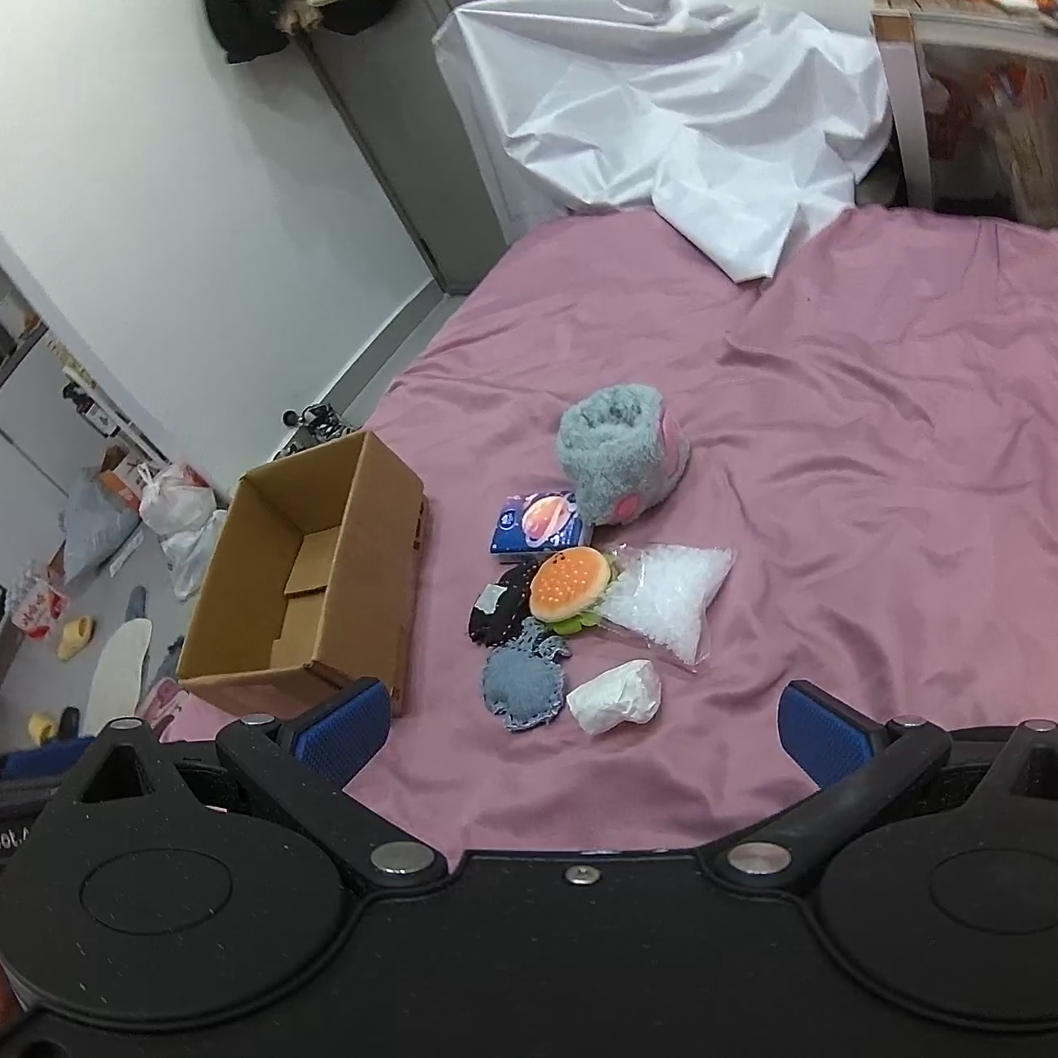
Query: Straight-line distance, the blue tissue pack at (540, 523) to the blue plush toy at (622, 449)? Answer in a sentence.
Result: The 3D distance between the blue tissue pack at (540, 523) and the blue plush toy at (622, 449) comes to 0.080m.
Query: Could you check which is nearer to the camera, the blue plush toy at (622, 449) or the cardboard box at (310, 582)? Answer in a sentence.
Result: Looking at the blue plush toy at (622, 449) and the cardboard box at (310, 582), what sits nearer the lens is the blue plush toy.
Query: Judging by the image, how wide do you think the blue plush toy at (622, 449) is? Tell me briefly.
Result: The width of the blue plush toy at (622, 449) is 0.076m.
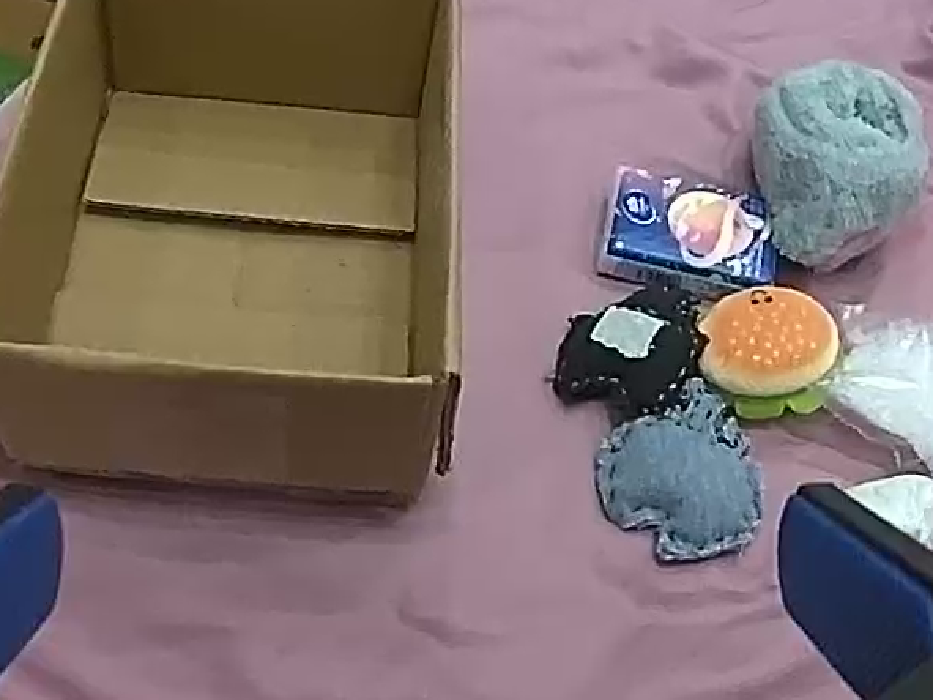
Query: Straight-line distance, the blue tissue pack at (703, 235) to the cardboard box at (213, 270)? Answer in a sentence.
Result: The 3D distance between the blue tissue pack at (703, 235) and the cardboard box at (213, 270) comes to 0.195m.
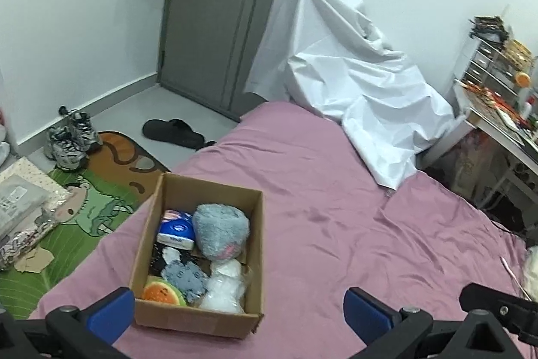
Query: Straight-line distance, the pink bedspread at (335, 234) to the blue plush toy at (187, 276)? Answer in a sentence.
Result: The 3D distance between the pink bedspread at (335, 234) and the blue plush toy at (187, 276) comes to 0.266m.
